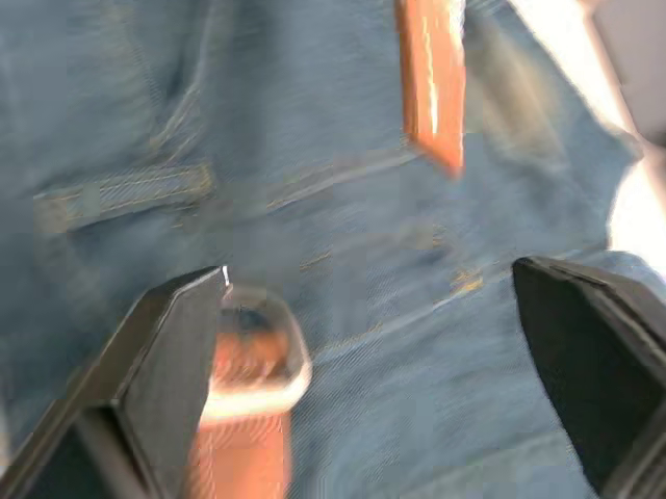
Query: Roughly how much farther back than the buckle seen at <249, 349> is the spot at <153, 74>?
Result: Roughly 0.038 m
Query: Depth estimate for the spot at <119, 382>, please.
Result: Roughly 0.056 m
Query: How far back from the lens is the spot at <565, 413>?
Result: Roughly 0.076 m
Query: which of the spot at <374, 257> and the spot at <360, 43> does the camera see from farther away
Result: The spot at <360, 43>
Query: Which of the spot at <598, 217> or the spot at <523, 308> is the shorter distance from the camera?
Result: The spot at <523, 308>
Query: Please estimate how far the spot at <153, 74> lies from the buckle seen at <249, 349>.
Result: Roughly 0.124 m
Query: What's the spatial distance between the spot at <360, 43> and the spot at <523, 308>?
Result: Roughly 0.223 m
